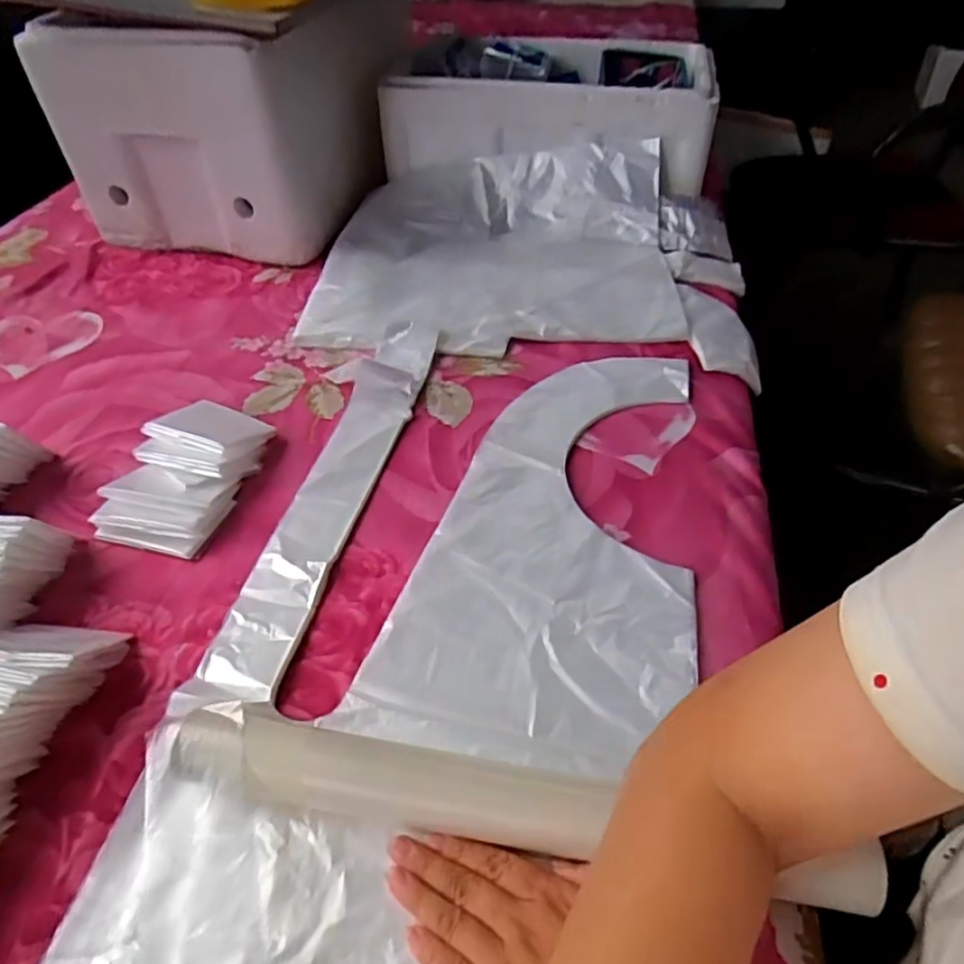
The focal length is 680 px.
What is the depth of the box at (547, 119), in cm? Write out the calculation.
Edges: (379, 99), (716, 119)
Real span ≈ 44.0 cm
Apparent span = sqrt((716 - 379)^2 + (119 - 99)^2) = 338 px
Depth = focal length * real span / apparent span = 680 * 44.0 / 338 = 88.5 cm
